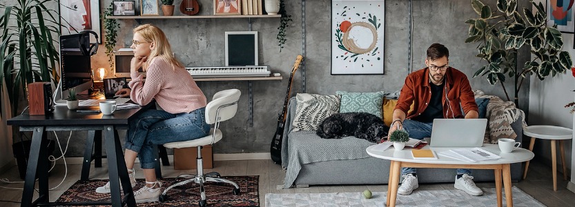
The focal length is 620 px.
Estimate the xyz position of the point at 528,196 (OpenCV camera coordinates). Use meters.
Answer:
(1.65, 0.64, 4.25)

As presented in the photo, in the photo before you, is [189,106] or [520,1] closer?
[189,106]

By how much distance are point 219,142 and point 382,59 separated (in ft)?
5.30

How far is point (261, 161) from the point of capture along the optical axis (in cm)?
546

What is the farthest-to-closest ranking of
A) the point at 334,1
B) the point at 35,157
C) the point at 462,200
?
the point at 334,1 > the point at 462,200 > the point at 35,157

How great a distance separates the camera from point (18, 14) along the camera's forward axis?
15.2 feet

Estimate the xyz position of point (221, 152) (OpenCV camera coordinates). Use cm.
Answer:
(-59, 44, 554)

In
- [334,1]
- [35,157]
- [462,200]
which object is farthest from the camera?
[334,1]

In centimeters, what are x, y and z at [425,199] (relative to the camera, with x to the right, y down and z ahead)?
(94, 65, 421)

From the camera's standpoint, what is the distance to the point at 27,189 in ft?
11.5

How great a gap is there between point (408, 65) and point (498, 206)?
6.45 feet

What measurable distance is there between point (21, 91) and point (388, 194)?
326cm

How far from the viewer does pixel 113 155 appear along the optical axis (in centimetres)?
358

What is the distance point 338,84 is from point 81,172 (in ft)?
7.37

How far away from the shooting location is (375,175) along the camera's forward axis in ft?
15.0

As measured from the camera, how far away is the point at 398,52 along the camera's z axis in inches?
213

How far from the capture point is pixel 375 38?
5340 millimetres

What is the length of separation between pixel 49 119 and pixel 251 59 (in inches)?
86.3

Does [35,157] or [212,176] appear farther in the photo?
[212,176]

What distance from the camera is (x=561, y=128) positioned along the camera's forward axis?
4.73 metres

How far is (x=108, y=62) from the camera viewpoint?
209 inches

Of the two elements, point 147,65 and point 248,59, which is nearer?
point 147,65

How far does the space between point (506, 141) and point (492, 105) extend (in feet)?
4.36
